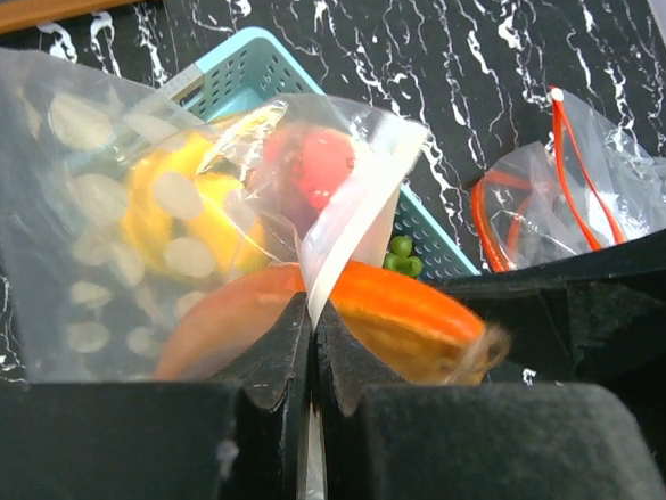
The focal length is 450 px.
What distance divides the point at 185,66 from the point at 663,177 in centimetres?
53.8

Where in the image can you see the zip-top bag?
(66, 188)

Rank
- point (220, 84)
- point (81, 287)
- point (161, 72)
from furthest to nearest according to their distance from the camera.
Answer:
point (161, 72) → point (220, 84) → point (81, 287)

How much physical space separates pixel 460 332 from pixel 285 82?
298mm

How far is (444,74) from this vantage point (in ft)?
1.618

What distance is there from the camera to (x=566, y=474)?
0.096 ft

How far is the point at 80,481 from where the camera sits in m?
0.028

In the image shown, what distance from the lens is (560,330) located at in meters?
0.151

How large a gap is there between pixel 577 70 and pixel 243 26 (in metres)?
0.407

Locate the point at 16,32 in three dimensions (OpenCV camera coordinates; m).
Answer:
(-0.272, -0.187, 0.369)

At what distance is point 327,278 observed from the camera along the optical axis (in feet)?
0.437

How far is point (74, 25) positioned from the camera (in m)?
0.384

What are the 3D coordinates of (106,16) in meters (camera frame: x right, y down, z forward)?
(-0.206, -0.212, 0.393)

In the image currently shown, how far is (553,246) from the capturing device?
42.2 centimetres

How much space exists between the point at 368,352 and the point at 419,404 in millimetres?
63

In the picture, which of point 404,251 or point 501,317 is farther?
point 404,251

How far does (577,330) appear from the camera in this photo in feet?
0.487

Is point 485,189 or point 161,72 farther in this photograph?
point 485,189
